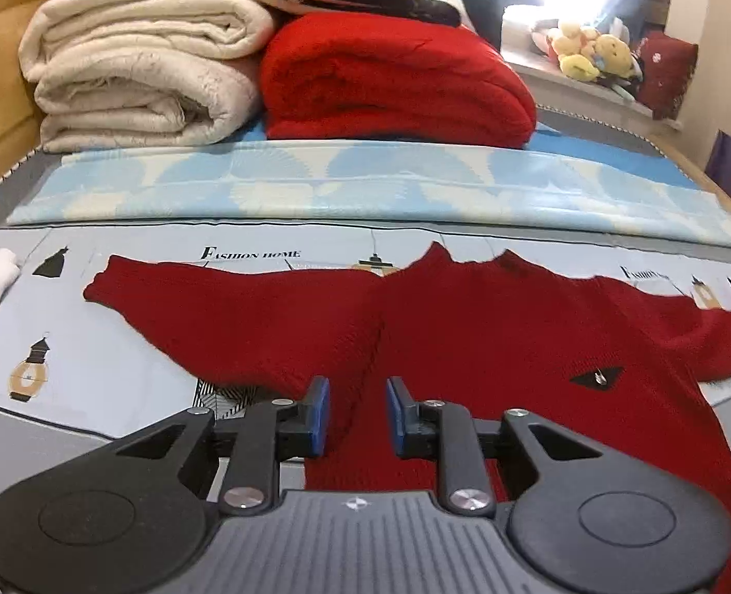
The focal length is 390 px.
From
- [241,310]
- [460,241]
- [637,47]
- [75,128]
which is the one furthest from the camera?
[637,47]

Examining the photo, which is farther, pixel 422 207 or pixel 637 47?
pixel 637 47

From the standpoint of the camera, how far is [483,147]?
741 millimetres

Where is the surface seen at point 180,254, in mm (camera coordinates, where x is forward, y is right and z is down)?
(450, -235, -53)

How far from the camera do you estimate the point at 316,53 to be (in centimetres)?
58.1

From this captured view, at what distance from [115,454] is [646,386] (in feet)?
1.51

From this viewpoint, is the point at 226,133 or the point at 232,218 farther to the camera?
the point at 226,133

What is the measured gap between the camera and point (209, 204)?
0.52 meters

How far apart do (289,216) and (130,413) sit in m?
0.34

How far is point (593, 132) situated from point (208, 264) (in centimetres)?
121.0

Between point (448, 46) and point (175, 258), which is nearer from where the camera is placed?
point (175, 258)

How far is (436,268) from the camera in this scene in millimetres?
449

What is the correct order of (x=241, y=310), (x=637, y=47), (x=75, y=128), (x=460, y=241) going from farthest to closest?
(x=637, y=47)
(x=75, y=128)
(x=460, y=241)
(x=241, y=310)

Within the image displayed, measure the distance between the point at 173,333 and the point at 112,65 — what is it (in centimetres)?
57.5

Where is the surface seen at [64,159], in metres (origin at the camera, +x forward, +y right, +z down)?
(0.635, -0.679, -0.310)

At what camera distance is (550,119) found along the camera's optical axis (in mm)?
1023

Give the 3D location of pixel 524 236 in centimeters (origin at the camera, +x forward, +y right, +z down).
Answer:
(54.4, 24.1, -9.0)

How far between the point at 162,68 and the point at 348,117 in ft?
1.25

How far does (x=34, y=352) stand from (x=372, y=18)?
77.7 centimetres

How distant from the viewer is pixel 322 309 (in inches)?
14.78

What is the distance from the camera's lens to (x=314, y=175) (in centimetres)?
61.5

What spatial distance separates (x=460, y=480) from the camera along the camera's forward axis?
0.07 meters

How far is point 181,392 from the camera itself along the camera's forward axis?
1.037ft
